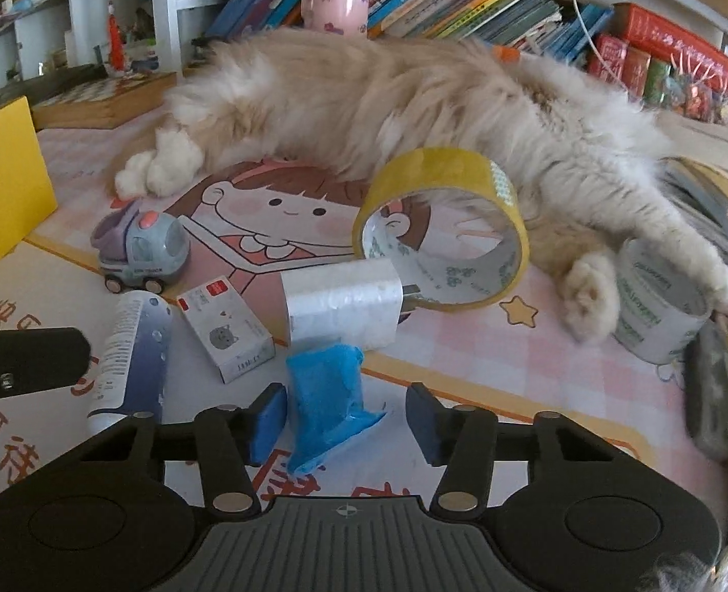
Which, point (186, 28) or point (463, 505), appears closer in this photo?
point (463, 505)

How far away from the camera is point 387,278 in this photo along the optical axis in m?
0.17

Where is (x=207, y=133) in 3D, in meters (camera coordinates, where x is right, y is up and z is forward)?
(-0.135, 0.143, 0.294)

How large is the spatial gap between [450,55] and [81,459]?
35.1cm

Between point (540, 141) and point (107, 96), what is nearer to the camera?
point (540, 141)

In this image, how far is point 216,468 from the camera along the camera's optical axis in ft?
0.21

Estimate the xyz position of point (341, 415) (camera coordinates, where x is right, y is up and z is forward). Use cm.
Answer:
(-0.7, -4.2, 12.9)

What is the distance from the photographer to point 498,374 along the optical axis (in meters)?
0.18

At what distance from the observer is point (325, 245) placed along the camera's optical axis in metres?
0.25

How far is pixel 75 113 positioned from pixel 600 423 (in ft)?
2.31

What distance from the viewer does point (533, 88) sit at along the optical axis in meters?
0.27

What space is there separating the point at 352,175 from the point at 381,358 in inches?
6.92

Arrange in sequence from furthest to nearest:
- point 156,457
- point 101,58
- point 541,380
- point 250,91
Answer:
point 101,58 > point 250,91 > point 541,380 > point 156,457

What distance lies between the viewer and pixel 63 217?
0.843ft

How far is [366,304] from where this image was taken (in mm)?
160

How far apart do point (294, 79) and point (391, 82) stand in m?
0.09

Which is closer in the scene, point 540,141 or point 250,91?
point 540,141

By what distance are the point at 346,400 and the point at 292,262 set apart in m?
0.12

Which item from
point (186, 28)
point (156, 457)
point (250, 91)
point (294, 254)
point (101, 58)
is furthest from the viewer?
point (101, 58)

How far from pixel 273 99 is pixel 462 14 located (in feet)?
1.00

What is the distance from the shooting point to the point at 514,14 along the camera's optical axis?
0.36 meters

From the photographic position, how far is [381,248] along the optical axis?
213 millimetres

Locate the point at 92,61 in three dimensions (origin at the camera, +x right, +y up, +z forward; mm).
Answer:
(-661, 586, 632)
